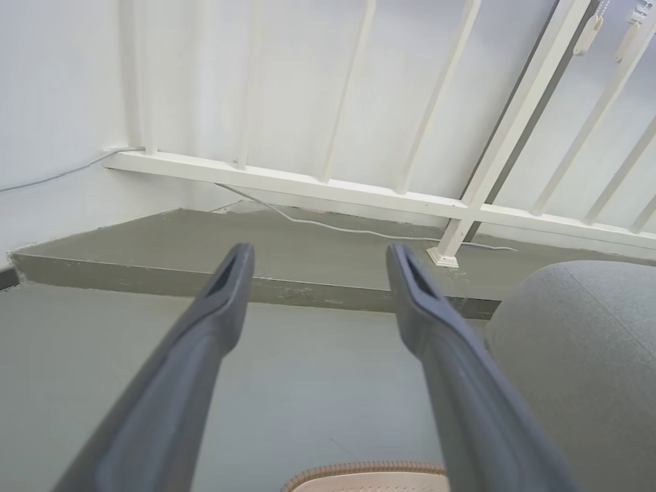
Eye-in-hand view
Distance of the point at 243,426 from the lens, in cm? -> approx. 53.3 cm
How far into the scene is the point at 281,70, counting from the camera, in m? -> approx. 0.805 m
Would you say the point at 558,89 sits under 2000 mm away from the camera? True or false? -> true
